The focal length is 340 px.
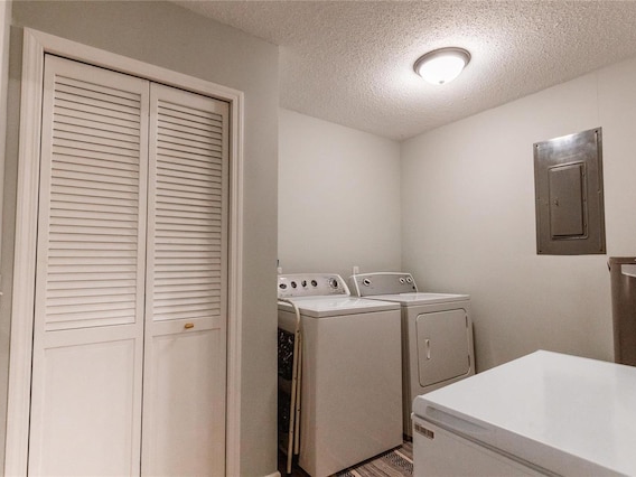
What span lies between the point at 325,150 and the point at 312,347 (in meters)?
1.82

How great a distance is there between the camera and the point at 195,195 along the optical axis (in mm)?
1722

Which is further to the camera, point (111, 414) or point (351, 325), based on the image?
point (351, 325)

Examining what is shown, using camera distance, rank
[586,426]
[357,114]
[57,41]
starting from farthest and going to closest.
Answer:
[357,114], [57,41], [586,426]

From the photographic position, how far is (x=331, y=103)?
273 centimetres

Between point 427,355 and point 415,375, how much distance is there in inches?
6.6

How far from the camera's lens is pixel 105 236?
1.48 m

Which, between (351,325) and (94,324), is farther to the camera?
(351,325)

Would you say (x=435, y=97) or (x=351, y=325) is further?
(x=435, y=97)

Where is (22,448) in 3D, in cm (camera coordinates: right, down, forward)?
(-111, 79, 125)

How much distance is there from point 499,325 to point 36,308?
9.68 ft

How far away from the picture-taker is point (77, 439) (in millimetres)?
1371

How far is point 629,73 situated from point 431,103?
1.18 meters

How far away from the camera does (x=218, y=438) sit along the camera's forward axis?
5.61 feet

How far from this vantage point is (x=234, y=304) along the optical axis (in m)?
1.75

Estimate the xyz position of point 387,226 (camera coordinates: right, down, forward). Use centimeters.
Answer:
(71, -12, 346)

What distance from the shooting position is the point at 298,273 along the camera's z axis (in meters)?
2.72

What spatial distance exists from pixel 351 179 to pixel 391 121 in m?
0.63

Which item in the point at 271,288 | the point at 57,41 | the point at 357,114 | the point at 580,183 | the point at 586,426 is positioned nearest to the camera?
the point at 586,426

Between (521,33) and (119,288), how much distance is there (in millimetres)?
2438

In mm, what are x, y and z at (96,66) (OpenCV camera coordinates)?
(-983, -764, 1476)

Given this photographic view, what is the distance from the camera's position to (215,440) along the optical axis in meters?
1.70

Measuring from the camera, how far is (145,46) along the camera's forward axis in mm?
1560
